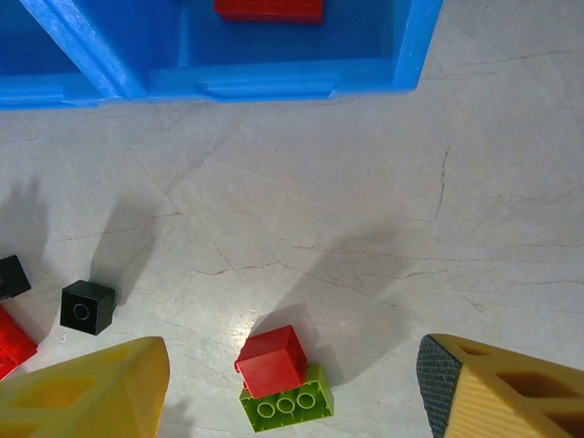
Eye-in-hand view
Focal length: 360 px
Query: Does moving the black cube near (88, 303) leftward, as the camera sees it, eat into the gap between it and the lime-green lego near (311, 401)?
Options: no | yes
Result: no
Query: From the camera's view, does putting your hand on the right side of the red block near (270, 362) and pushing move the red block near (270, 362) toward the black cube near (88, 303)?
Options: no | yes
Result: yes
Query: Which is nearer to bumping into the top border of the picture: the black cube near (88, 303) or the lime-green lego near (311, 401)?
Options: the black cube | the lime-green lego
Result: the black cube
